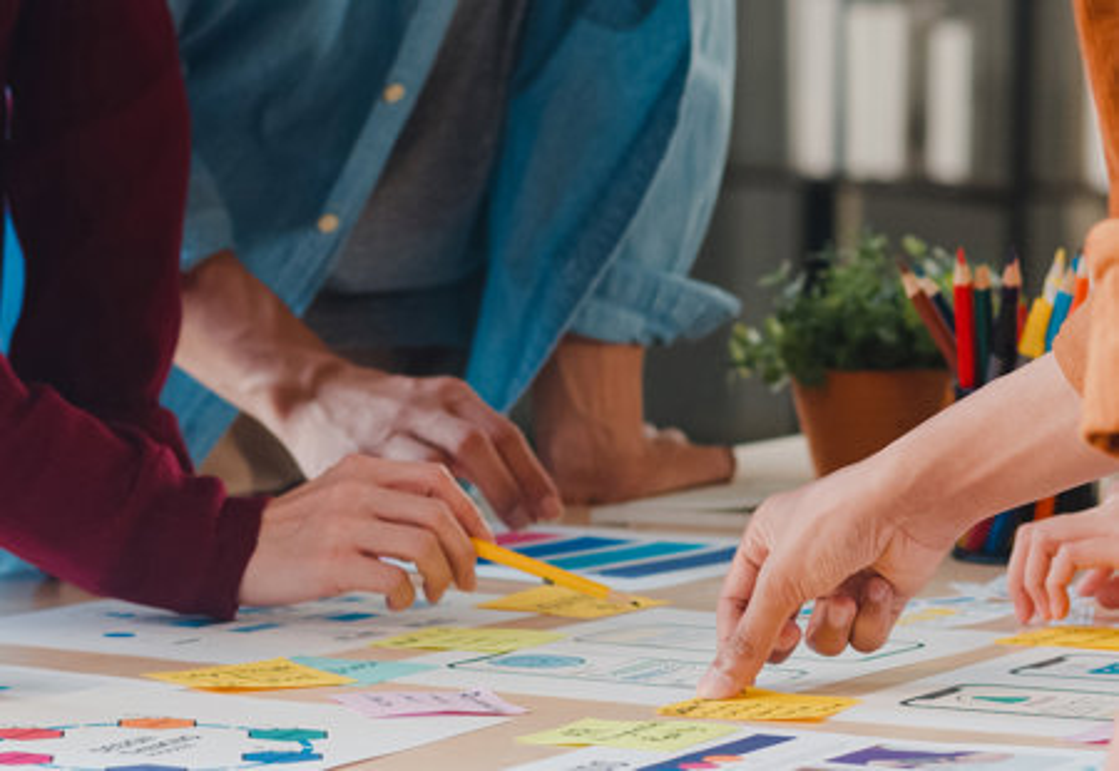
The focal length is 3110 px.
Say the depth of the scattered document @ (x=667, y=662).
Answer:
around 158.1 cm
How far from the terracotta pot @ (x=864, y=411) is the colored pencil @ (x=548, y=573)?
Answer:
around 59.2 cm
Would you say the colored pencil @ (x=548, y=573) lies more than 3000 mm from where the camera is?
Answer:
no
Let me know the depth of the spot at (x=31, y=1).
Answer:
around 178.3 cm
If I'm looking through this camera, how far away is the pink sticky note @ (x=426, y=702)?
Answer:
around 147.6 cm
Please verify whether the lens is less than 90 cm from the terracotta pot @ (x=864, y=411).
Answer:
no
